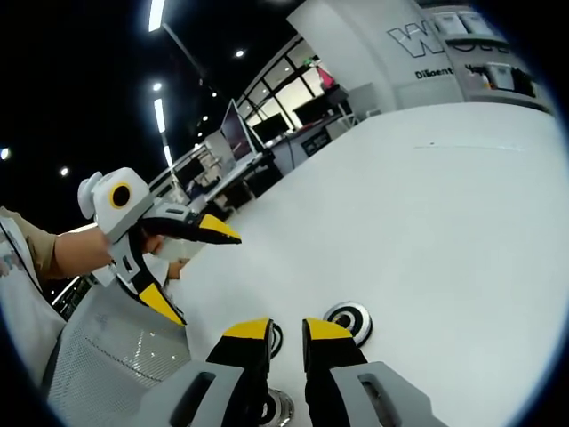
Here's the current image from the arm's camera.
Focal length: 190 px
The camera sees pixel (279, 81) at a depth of 2.92m.
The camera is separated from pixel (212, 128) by 4.03m.
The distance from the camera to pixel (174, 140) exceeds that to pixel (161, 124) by 1.06m.
